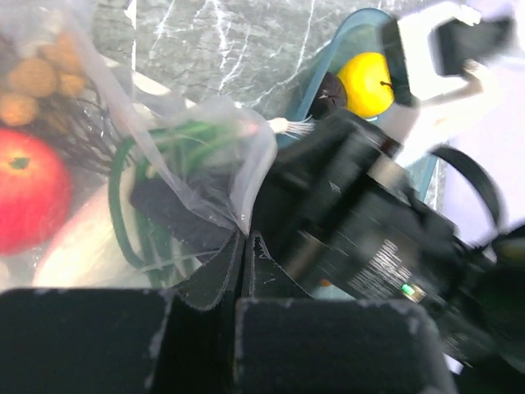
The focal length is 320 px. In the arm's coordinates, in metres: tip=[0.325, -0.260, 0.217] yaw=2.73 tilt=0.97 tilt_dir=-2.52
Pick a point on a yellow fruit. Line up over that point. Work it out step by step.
Yellow fruit: pixel (365, 77)
Spot straight below the gripper: (222, 228)
Offset right in the image ≈ 0.254 m
Offset up in the image ≈ 0.141 m
Image right, in the arm's axes = (cos(yaw), sin(yaw)) = (cos(2.73), sin(2.73)) = (-0.916, 0.400)
Image up, in the arm's axes = (-sin(yaw), cos(yaw)) = (-0.400, -0.916)
Move = offset right × image right + offset up × image up = 0.254 × (-0.916, 0.400) + 0.141 × (-0.400, -0.916) = (-0.289, -0.028) m
Goal = tip + move = (0.325, -0.260) + (-0.289, -0.028) = (0.036, -0.288) m
Length of the move = √((-0.289)² + (-0.028)²) = 0.290 m
Lined up before the move (within 0.02 m)? 0.290 ≥ 0.02, so no
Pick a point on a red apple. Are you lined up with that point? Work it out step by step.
Red apple: pixel (35, 178)
Spot straight below the gripper: (222, 228)
Offset right in the image ≈ -0.078 m
Offset up in the image ≈ 0.023 m
Image right, in the arm's axes = (cos(yaw), sin(yaw)) = (cos(2.73), sin(2.73)) = (-0.916, 0.400)
Image up, in the arm's axes = (-sin(yaw), cos(yaw)) = (-0.400, -0.916)
Move = offset right × image right + offset up × image up = -0.078 × (-0.916, 0.400) + 0.023 × (-0.400, -0.916) = (0.062, -0.052) m
Goal = tip + move = (0.325, -0.260) + (0.062, -0.052) = (0.387, -0.312) m
Length of the move = √(0.062² + (-0.052)²) = 0.081 m
Lined up (within 0.02 m)? 0.081 ≥ 0.02, so no
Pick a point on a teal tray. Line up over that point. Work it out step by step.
Teal tray: pixel (356, 37)
Spot straight below the gripper: (222, 228)
Offset right in the image ≈ 0.244 m
Offset up in the image ≈ 0.188 m
Image right, in the arm's axes = (cos(yaw), sin(yaw)) = (cos(2.73), sin(2.73)) = (-0.916, 0.400)
Image up, in the arm's axes = (-sin(yaw), cos(yaw)) = (-0.400, -0.916)
Move = offset right × image right + offset up × image up = 0.244 × (-0.916, 0.400) + 0.188 × (-0.400, -0.916) = (-0.299, -0.075) m
Goal = tip + move = (0.325, -0.260) + (-0.299, -0.075) = (0.026, -0.335) m
Length of the move = √((-0.299)² + (-0.075)²) = 0.308 m
Lined up before the move (within 0.02 m)? 0.308 ≥ 0.02, so no
